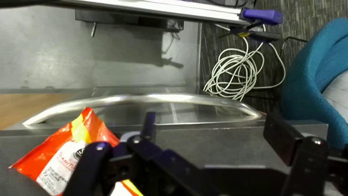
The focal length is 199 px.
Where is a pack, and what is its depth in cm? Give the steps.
Position in the image: (64, 158)
Edge pixels: (35, 181), (103, 122)
Apparent size = √((103 − 35)² + (181 − 122)²) = 90 px
Physical size ≈ 14.3 cm
Distance = focal length × physical size ÷ apparent size = 199 × 14.3 ÷ 90 = 31.6 cm
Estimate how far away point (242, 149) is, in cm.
42.6
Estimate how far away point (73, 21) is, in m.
1.204
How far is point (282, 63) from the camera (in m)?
1.472
